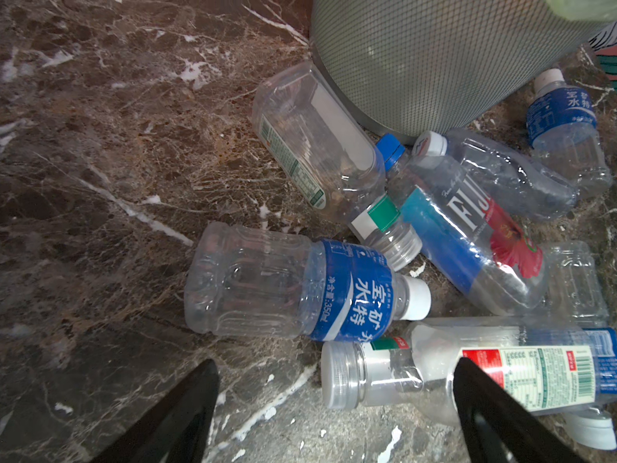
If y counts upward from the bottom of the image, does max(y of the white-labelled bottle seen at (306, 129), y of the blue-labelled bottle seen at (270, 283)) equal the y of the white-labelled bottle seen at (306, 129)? yes
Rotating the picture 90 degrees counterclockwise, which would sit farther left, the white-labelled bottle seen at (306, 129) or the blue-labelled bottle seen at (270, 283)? the white-labelled bottle
